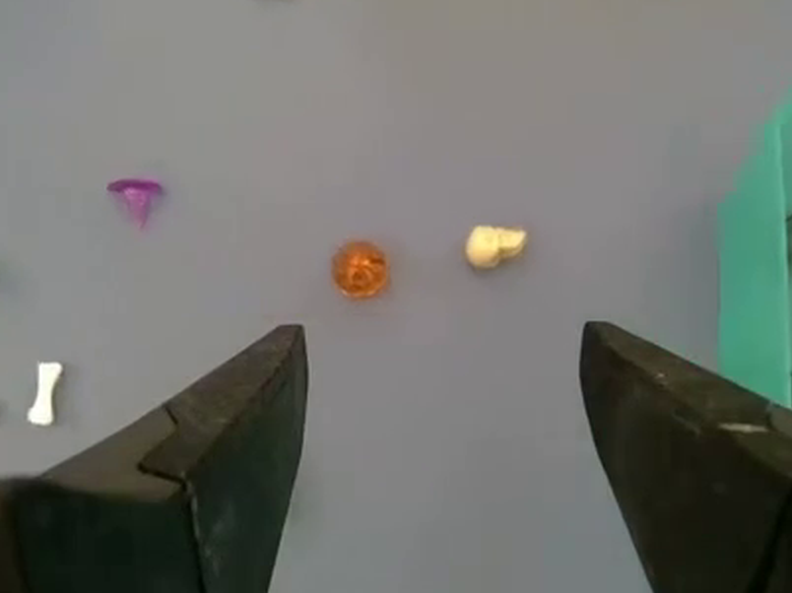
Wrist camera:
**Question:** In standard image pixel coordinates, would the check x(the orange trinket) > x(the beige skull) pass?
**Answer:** no

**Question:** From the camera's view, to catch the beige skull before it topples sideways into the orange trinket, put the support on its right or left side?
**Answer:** left

